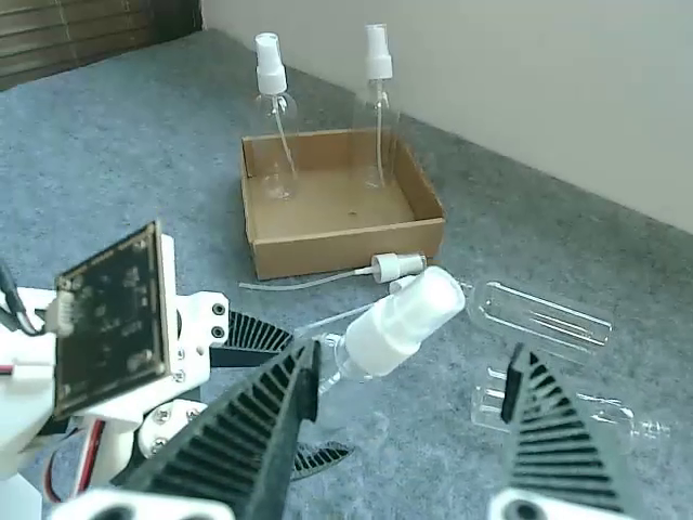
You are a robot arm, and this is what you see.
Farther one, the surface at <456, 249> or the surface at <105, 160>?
Probably the surface at <105, 160>.
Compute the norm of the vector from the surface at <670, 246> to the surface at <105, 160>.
They're about 52.5 centimetres apart.
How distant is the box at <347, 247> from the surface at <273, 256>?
Just about 5.7 centimetres.
